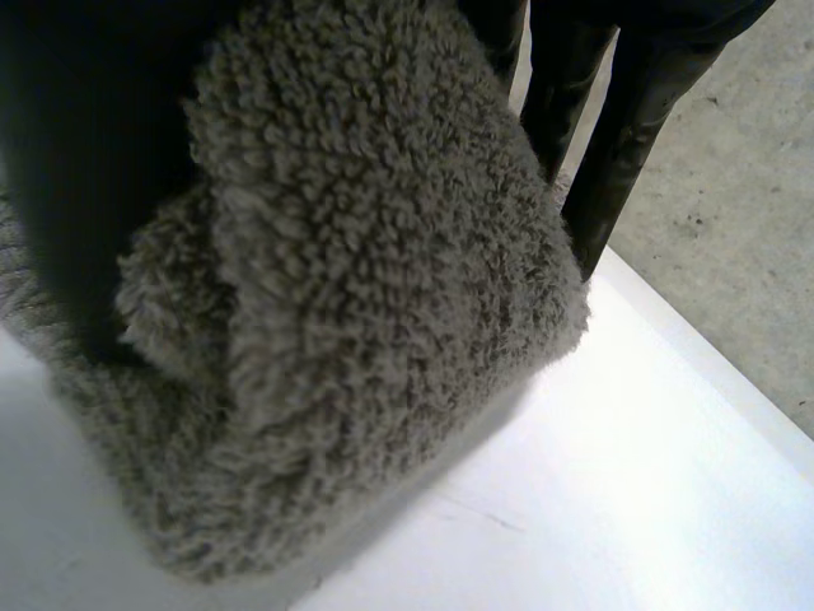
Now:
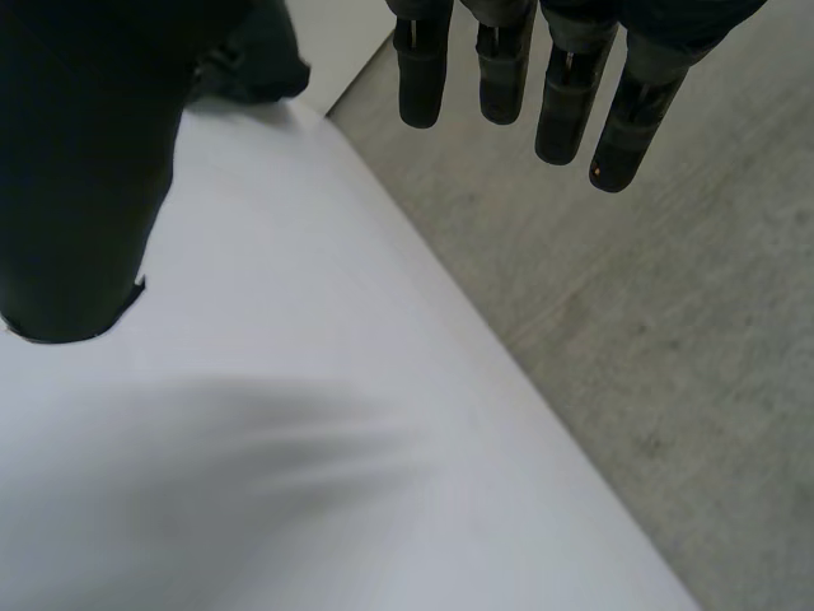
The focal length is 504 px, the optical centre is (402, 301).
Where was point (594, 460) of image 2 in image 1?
[627, 256]
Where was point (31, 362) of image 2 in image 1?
out of view
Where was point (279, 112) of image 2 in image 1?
out of view
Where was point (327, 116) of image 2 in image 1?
out of view
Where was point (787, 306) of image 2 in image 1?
out of view
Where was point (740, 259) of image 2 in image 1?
out of view
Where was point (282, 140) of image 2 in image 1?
out of view
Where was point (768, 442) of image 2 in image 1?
out of view
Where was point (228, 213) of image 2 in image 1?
out of view
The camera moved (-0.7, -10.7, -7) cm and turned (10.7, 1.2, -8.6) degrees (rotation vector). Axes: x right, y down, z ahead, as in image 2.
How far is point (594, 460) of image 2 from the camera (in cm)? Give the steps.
Same point in image 1: (627, 256)
Lens distortion: small
Corrected for the turn = (627, 256) rotated by (-10.7, -1.2, 8.6) degrees = (613, 383)
Disparity in y = 383 - 460 = -77 px
Pixels from centre = 383 - 301 = 82 px
Depth = (focal length * move down - pixels from centre * move ahead) / disparity = (504 * (-10.7) - 82 * (-7)) / (-77) = (-5392.8 - (-574)) / (-77) = -4818.8 / (-77) = 62.6 cm
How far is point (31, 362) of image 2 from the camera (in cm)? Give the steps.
Same point in image 1: out of view, so can't triangulate
Depth by eye: about 18.9 cm
